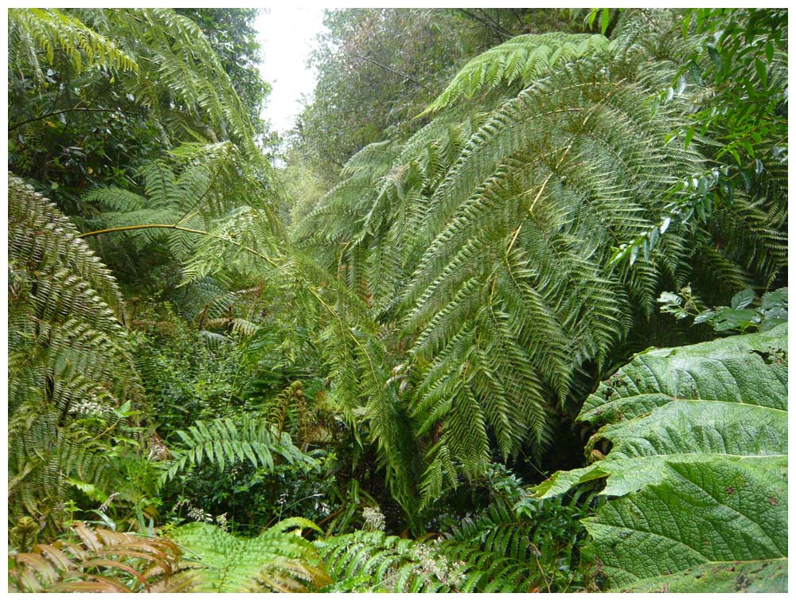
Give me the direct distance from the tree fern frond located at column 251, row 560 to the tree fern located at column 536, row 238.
My estimate is 154 cm.
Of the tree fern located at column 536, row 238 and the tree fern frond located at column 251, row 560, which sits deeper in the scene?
The farther one is the tree fern.
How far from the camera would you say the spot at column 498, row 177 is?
I'd say 261 cm.
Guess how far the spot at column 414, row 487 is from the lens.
I'd say 267 cm.
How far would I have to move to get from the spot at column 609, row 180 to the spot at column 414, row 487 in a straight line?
About 151 cm.
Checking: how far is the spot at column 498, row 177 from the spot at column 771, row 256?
Best guess: 107 cm.
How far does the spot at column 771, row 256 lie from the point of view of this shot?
Somewhere near 227 cm.
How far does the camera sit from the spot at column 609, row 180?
It's roughly 246 cm from the lens.
